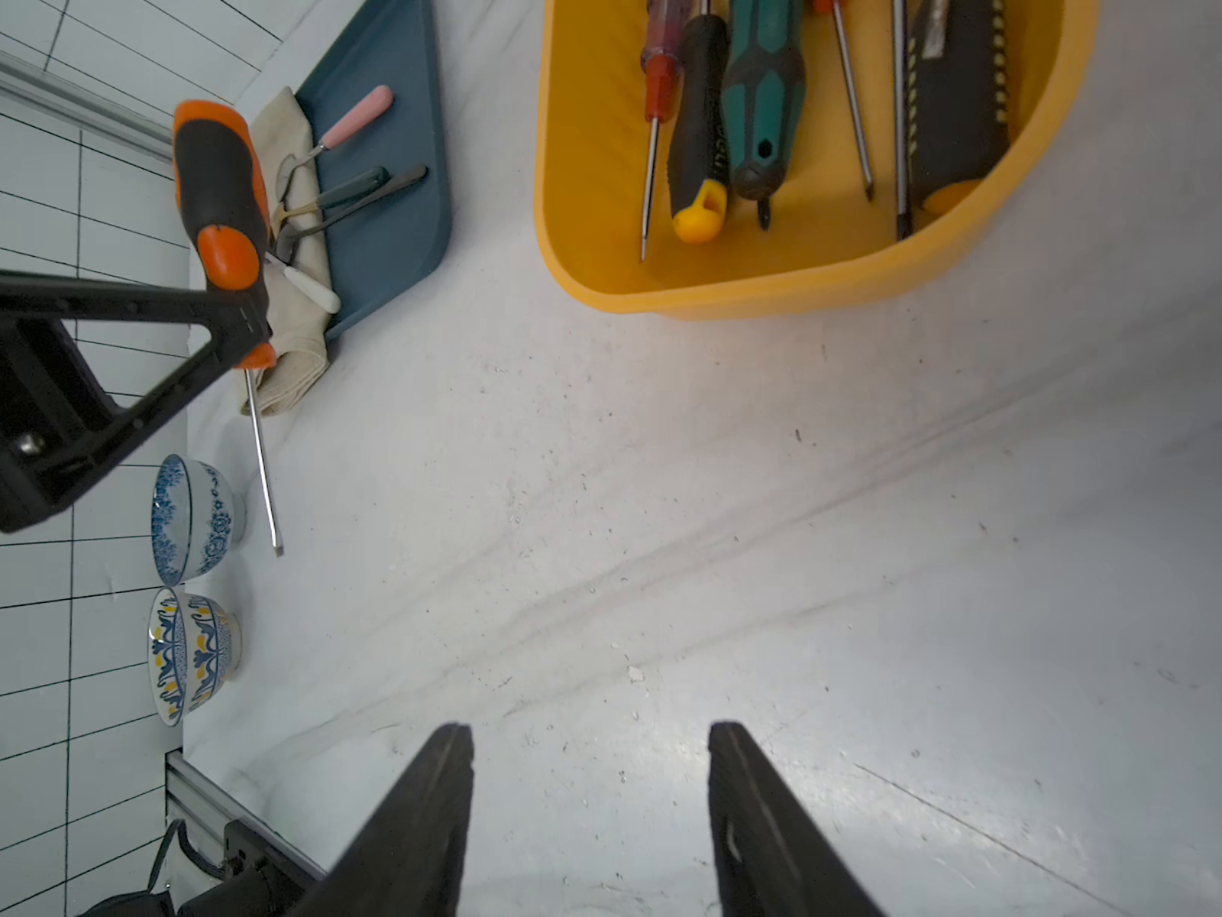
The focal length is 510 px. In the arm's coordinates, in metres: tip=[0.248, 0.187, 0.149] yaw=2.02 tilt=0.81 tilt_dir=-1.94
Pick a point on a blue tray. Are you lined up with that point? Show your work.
Blue tray: at (387, 246)
Going straight down, the gripper lands at: (791, 623)
Gap right in the image ≈ -0.281 m
Gap up in the image ≈ 0.225 m
Image right, in the arm's axes = (cos(yaw), sin(yaw)) = (cos(2.02), sin(2.02)) = (-0.434, 0.901)
Image up, in the arm's axes = (-sin(yaw), cos(yaw)) = (-0.901, -0.434)
Move = gap right × image right + gap up × image up = -0.281 × (-0.434, 0.901) + 0.225 × (-0.901, -0.434) = (-0.081, -0.351) m
Goal = tip + move = (0.248, 0.187) + (-0.081, -0.351) = (0.167, -0.164) m
Distance to move = √((-0.081)² + (-0.351)²) = 0.360 m
Lined up (within 0.02 m)? 0.360 ≥ 0.02, so no
